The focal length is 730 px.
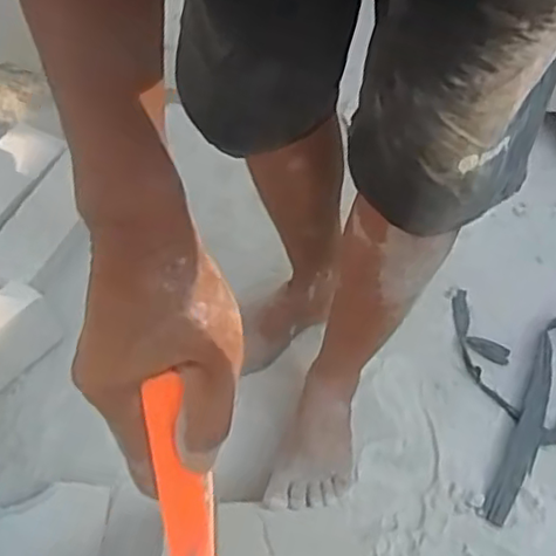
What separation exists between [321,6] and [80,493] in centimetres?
64.8

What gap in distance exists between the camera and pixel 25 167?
46.39 inches

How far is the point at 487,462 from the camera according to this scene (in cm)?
100.5

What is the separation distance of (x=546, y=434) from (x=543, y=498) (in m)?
0.090

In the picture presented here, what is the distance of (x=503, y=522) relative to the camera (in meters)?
0.967

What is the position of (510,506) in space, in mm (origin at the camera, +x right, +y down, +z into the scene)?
(305, 299, 978)

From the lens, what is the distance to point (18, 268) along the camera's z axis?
1091 mm

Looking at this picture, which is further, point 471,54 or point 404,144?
point 404,144

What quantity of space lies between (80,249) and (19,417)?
272mm

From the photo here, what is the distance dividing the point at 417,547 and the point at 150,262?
0.741 m

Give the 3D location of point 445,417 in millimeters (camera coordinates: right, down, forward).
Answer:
(235, 196, 1042)

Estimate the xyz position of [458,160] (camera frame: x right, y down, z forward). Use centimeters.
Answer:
(15.2, -9.9, 62.3)

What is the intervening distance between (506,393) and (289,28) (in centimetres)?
64.8

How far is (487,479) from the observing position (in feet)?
3.254

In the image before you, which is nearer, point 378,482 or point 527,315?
point 378,482

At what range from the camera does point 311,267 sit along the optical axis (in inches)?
39.13

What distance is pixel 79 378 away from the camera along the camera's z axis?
13.44 inches

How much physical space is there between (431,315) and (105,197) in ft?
2.819

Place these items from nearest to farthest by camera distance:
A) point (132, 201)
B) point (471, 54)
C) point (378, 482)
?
1. point (132, 201)
2. point (471, 54)
3. point (378, 482)

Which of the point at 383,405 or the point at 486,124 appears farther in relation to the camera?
the point at 383,405

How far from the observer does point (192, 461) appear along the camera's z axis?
1.111 ft

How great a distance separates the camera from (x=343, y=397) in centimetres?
95.6

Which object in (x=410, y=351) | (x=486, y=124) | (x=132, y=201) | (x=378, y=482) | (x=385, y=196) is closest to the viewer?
(x=132, y=201)
